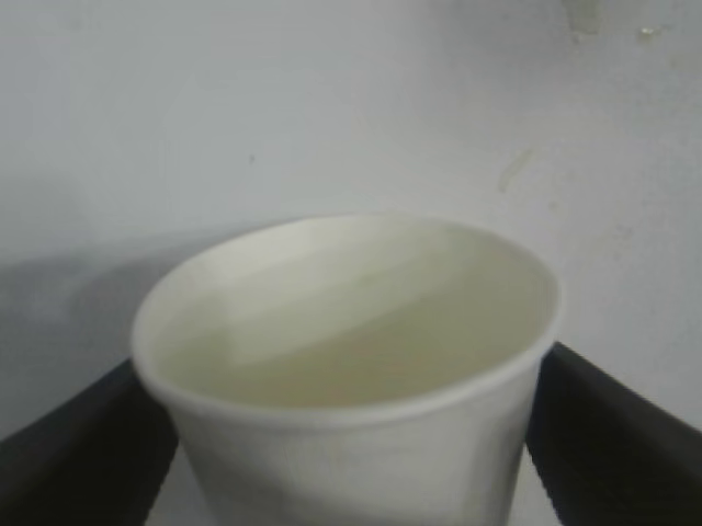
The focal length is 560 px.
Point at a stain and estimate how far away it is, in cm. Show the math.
Location: (518, 164)
Endpoints: (498, 190), (530, 148)
Span in pixels = √((530 - 498)² + (190 - 148)²) = 53 px
True span ≈ 1.2 cm
Distance from the camera = focal length · true span / span in pixels = 560 · 1.2 / 53 = 12.7 cm
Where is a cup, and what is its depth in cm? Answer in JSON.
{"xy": [340, 364], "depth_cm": 13.8}
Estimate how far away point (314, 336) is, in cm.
13.7
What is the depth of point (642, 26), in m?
0.13
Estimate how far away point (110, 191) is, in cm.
14.5
